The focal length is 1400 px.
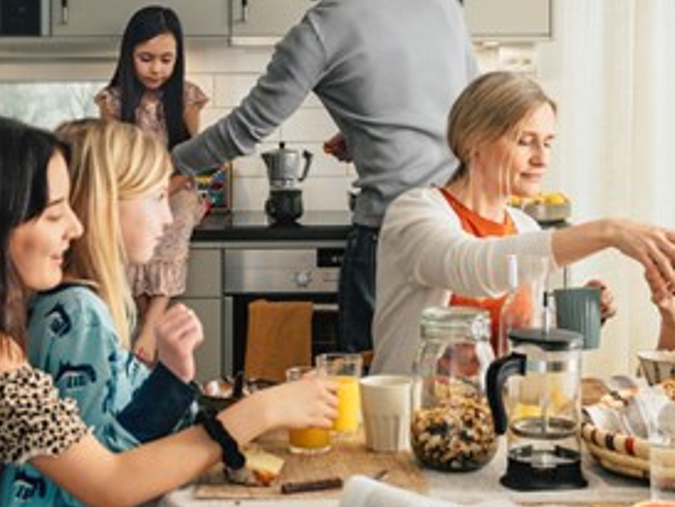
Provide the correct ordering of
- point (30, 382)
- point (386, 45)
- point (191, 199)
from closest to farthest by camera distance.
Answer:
point (30, 382) < point (386, 45) < point (191, 199)

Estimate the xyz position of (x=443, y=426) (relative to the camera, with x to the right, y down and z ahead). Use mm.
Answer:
(132, 217, 1787)

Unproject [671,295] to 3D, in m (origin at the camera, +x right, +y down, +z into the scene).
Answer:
(0.53, 0.07, 2.28)

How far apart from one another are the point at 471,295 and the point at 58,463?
0.88 m

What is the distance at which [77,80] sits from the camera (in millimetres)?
4524

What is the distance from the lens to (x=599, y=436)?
5.89 feet

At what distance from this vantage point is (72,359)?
5.92ft

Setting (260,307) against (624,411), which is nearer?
(624,411)

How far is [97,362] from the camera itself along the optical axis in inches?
71.2

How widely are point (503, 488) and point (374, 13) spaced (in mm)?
1751

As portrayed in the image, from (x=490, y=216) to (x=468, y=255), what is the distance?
262 mm

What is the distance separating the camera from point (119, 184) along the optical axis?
197 centimetres

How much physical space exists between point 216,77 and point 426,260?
2.25m

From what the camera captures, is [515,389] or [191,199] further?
[191,199]

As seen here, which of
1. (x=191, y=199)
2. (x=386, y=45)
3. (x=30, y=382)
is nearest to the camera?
(x=30, y=382)

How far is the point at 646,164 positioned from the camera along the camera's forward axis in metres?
4.37

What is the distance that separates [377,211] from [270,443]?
4.74 ft

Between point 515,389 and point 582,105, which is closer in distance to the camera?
point 515,389

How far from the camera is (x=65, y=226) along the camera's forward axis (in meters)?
1.75

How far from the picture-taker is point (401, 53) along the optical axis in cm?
328

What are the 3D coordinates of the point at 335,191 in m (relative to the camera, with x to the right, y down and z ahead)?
(-0.01, -0.20, 4.57)

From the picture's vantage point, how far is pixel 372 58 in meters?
3.26

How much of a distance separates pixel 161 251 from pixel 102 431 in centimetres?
195
